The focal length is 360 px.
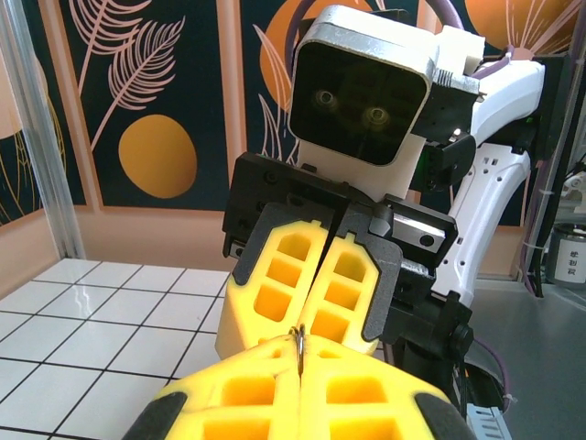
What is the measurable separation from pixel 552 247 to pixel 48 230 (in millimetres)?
1068

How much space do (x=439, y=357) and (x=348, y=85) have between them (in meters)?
0.400

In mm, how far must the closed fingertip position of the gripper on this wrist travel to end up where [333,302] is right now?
36

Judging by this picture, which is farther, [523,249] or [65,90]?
[65,90]

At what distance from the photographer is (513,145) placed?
0.426m

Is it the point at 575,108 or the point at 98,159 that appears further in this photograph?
the point at 98,159

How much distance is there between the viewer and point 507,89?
1.162ft

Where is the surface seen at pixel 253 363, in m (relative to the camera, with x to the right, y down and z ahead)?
(-0.008, 0.029, 0.075)

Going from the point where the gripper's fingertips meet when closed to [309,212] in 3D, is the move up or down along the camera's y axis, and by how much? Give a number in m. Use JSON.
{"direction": "up", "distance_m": 0.038}

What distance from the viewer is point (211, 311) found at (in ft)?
2.114

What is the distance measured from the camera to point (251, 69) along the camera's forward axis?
2.226 feet

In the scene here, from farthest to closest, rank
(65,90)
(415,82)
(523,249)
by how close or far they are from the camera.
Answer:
(65,90)
(523,249)
(415,82)

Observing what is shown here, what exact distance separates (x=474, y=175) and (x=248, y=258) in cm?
40.4

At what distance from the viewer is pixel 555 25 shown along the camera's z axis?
23.29 inches

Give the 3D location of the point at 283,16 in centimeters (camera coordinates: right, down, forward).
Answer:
(-1.4, -36.4, 63.7)

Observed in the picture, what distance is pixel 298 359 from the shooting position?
0.077m

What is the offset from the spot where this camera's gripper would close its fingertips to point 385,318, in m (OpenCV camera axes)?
(0.030, -0.002, 0.026)

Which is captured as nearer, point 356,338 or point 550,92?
point 356,338

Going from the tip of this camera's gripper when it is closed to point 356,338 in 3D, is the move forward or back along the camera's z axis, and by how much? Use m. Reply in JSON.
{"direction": "forward", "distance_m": 0.020}

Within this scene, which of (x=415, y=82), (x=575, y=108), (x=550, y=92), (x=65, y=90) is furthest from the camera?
(x=65, y=90)

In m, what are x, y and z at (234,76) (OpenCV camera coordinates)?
(-0.107, -0.277, 0.688)

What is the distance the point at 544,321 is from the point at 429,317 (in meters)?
0.341

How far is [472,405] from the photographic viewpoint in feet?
1.506

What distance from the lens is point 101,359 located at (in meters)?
0.533

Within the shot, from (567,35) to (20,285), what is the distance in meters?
1.113

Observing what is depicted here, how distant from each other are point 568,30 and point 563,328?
49.1 centimetres

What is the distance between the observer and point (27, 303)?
2.169 ft
